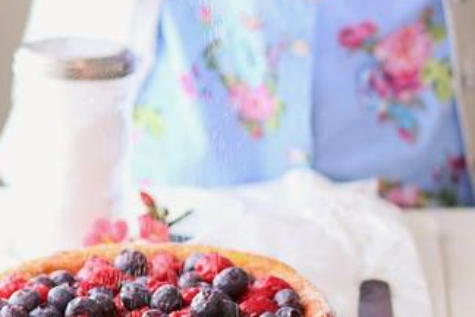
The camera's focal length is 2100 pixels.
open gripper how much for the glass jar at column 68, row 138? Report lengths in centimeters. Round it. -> about 8 cm
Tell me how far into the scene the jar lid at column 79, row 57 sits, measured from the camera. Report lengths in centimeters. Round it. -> about 130 cm
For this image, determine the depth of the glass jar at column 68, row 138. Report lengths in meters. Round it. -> about 1.30 m
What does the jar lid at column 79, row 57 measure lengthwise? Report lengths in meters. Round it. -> about 0.07 m
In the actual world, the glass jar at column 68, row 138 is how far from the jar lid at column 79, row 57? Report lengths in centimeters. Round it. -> about 5 cm
